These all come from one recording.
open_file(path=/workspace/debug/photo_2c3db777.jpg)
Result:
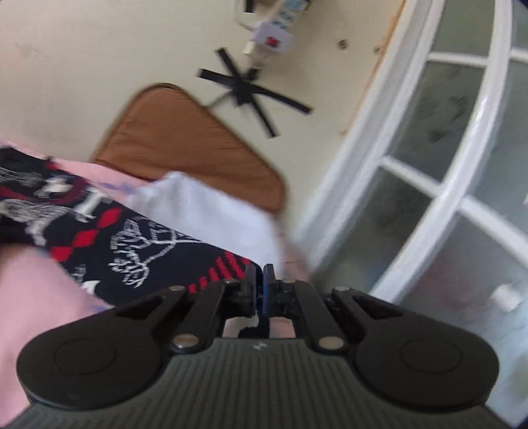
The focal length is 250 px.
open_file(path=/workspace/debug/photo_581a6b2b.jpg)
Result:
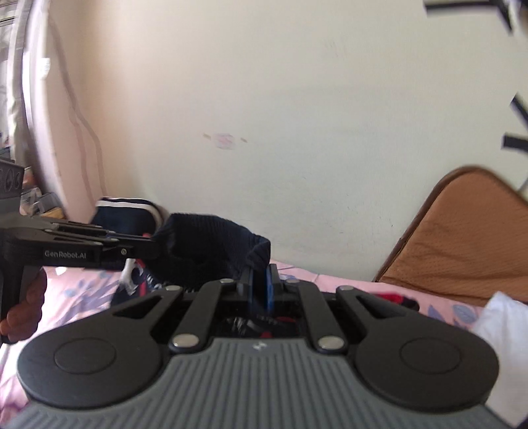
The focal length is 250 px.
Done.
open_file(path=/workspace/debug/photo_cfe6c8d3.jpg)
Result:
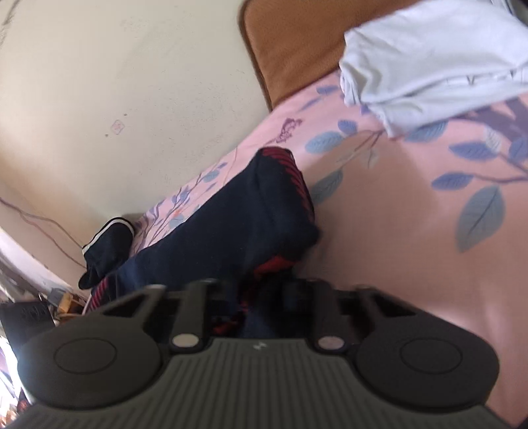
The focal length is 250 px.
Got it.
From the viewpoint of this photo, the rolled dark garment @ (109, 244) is 0.549 metres away.
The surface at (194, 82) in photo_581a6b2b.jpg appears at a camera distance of 0.415 metres.
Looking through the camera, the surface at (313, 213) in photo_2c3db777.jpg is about 0.519 metres away.
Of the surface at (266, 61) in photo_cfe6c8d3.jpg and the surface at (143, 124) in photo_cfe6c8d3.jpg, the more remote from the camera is the surface at (143, 124) in photo_cfe6c8d3.jpg.
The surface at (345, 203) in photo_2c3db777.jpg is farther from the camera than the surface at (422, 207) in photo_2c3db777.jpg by 0.140 metres.
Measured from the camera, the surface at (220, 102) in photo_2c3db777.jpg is 0.389 metres away.
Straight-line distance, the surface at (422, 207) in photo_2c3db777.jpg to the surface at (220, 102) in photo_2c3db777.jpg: 0.406 metres.
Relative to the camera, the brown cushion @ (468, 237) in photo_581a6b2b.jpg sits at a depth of 0.238 metres.
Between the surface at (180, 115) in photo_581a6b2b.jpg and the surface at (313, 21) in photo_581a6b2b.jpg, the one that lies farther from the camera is the surface at (180, 115) in photo_581a6b2b.jpg.
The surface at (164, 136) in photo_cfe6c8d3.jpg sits 0.430 metres from the camera.
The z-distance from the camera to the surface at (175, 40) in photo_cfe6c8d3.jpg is 0.320 metres.
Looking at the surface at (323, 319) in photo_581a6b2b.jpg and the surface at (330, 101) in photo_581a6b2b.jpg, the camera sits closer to the surface at (323, 319) in photo_581a6b2b.jpg.
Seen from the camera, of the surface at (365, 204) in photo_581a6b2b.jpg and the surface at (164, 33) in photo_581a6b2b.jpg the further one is the surface at (164, 33) in photo_581a6b2b.jpg.
